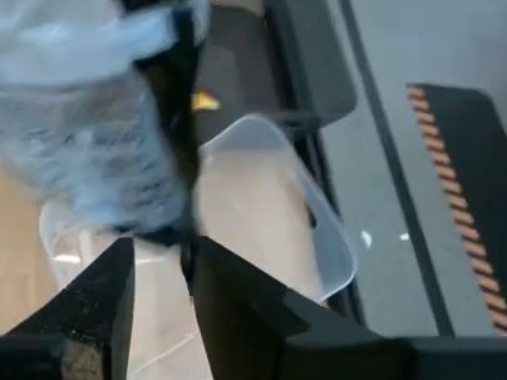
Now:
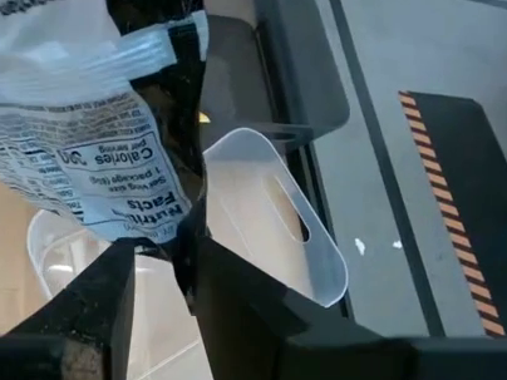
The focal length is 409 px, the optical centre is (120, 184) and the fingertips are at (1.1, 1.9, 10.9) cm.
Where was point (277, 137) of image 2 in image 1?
[285, 125]
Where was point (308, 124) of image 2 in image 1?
[315, 113]
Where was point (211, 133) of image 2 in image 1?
[219, 121]
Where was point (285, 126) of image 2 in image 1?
[292, 115]
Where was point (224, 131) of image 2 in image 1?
[231, 119]
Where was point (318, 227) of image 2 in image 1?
[326, 214]
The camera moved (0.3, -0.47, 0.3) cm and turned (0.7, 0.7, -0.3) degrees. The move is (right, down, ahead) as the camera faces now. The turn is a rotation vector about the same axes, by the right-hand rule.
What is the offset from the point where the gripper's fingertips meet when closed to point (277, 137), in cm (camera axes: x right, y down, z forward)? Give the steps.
Match in image 1: (285, 125)
Lens distortion: small
With the camera's turn undone = (285, 125) rotated by (-0.7, -0.7, 0.3) degrees = (279, 131)
Shift in y = 131 − 137 = -6 px, too small to triangulate
Depth by eye ≈ 32.9 cm
Right of the camera ≈ 12.8 cm
Down from the camera ≈ -3.9 cm
Offset = (right, down, depth) − fingertips = (12.8, -3.9, 32.9) − (1.1, 1.9, 10.9) = (11.7, -5.8, 22.0) cm
If I closed now, would that point be between the fingertips? no
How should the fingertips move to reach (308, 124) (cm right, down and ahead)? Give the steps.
Match in image 1: (315, 113)
Lens distortion: small
With the camera's turn undone = (315, 113) rotated by (-0.7, -0.7, 0.3) degrees = (309, 120)
Shift in y = 120 − 124 = -4 px, too small to triangulate
Depth by eye ≈ 32.0 cm
Right of the camera = (x − centre x) × depth / focal length = (308 − 120) × 32.0 / 409 = 14.7 cm
Down from the camera = (y − centre y) × depth / focal length = (124 − 184) × 32.0 / 409 = -4.7 cm
Offset = (right, down, depth) − fingertips = (14.7, -4.7, 32.0) − (1.1, 1.9, 10.9) = (13.6, -6.6, 21.1) cm
If I closed now, would that point be between the fingertips? no
